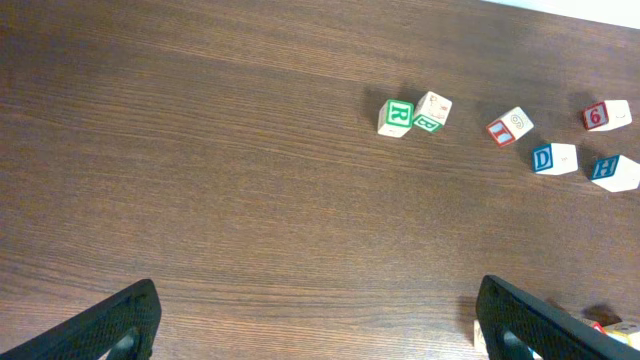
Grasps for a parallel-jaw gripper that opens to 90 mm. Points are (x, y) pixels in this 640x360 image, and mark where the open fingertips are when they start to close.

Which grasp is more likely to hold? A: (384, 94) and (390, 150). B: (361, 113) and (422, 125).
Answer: A

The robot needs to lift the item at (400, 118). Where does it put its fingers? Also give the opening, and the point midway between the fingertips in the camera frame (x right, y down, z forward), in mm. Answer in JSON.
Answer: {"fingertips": [[386, 146], [395, 98]], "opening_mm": 61, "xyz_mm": [82, -69, 378]}

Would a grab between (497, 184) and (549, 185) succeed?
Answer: No

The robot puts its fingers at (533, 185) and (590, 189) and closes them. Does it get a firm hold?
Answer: No

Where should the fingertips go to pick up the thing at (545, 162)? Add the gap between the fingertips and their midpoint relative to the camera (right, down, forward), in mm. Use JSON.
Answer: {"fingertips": [[540, 132], [549, 192]], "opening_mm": 76, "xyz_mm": [273, -23, 392]}

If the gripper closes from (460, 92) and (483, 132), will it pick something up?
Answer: No

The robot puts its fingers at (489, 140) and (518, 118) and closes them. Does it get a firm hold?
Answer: Yes

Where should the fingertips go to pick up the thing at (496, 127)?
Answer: [[490, 111], [513, 152]]

